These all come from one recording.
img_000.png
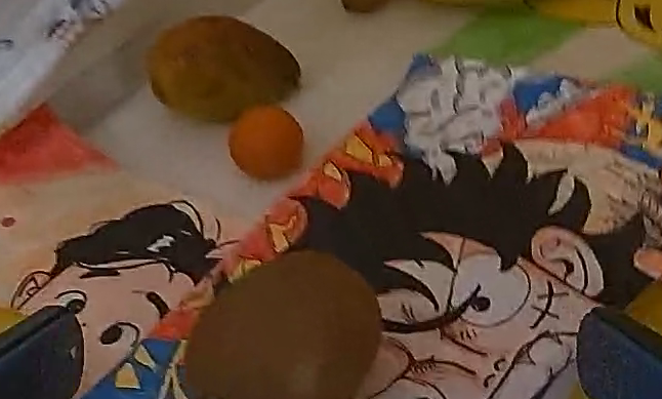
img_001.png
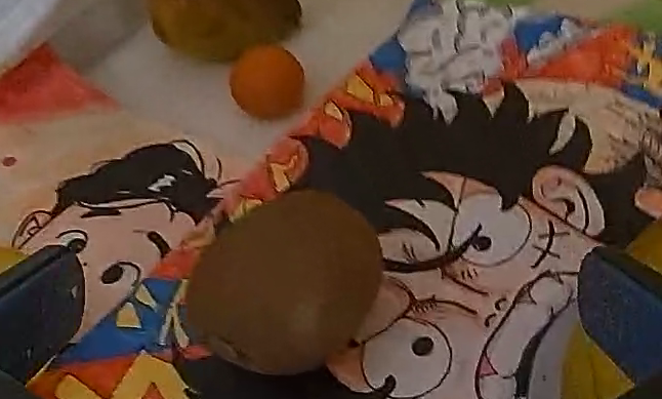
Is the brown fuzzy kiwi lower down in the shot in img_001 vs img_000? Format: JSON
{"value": "no"}
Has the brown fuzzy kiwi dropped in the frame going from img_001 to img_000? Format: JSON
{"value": "yes"}
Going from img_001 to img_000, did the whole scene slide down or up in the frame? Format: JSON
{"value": "down"}
